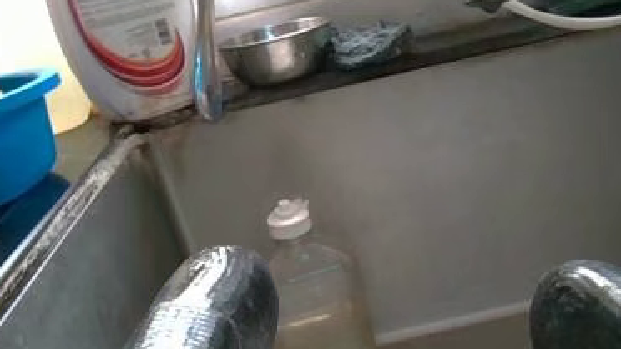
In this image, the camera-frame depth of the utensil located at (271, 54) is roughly 47 cm.
